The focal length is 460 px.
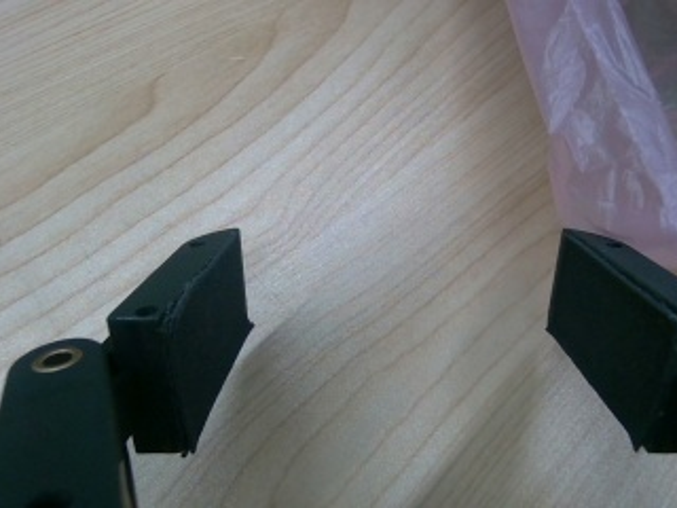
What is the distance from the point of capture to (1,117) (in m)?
0.15

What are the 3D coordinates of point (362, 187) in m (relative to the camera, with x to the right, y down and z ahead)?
(0.007, -0.019, 0.134)

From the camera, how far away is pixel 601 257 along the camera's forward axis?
81 mm

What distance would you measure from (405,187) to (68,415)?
10.1 centimetres

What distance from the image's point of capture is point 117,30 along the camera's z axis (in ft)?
0.56

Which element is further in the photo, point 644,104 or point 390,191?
point 390,191

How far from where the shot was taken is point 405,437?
99 millimetres

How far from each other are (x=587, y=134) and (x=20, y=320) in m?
0.14

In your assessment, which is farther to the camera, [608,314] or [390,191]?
[390,191]

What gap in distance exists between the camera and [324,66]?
0.16 m

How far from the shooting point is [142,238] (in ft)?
0.41

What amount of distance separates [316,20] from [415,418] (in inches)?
5.80

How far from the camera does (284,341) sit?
0.363 feet

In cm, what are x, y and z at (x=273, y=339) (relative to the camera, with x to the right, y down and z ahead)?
(-1.5, 2.1, 11.1)

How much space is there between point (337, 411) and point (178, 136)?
96 millimetres

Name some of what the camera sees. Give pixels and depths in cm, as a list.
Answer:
- pink bag (659,138): 9.1 cm

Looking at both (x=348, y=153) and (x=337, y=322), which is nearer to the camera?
(x=337, y=322)

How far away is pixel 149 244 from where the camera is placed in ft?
0.41
